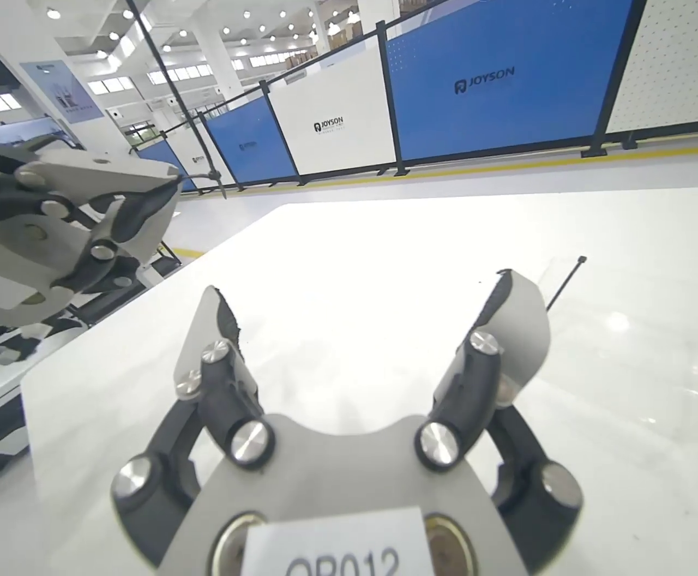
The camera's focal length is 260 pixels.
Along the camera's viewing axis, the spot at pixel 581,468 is five inches out.
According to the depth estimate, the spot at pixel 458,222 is fifteen inches from the camera.
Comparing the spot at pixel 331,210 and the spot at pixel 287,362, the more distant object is the spot at pixel 331,210.
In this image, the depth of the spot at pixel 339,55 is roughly seventy-nine inches.
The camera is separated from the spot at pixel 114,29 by one hundred eighty inches.
